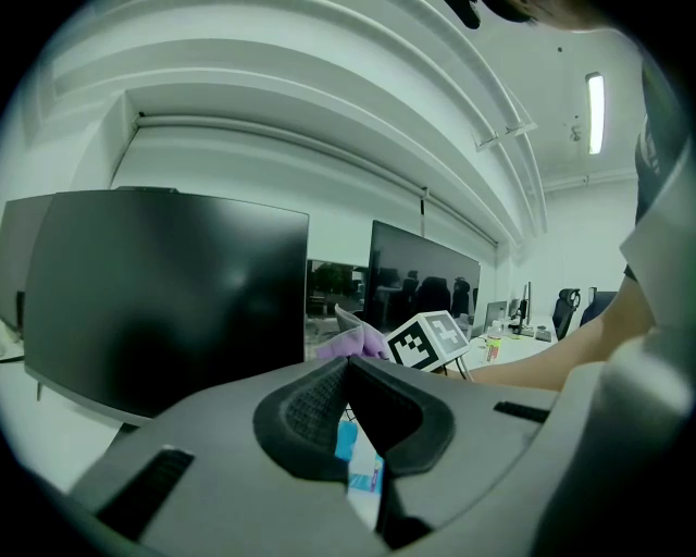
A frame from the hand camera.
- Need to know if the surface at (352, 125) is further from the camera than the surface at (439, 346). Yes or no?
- yes
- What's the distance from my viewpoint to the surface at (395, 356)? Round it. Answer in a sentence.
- From where the picture was taken, the surface at (395, 356) is about 0.19 meters away.
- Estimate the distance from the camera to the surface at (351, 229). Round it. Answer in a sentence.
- Seen from the camera, the surface at (351, 229) lies at a depth of 0.81 meters.
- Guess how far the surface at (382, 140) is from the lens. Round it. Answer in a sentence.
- From the look of it, the surface at (382, 140) is 0.69 meters from the camera.
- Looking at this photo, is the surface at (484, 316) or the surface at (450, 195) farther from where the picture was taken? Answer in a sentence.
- Seen from the camera, of the surface at (484, 316) and the surface at (450, 195) the further one is the surface at (484, 316).
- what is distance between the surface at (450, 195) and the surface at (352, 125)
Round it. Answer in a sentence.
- The direct distance between the surface at (450, 195) and the surface at (352, 125) works out to 0.90 meters.
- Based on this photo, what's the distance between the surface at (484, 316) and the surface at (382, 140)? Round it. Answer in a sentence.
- The distance of the surface at (484, 316) from the surface at (382, 140) is about 2.15 meters.
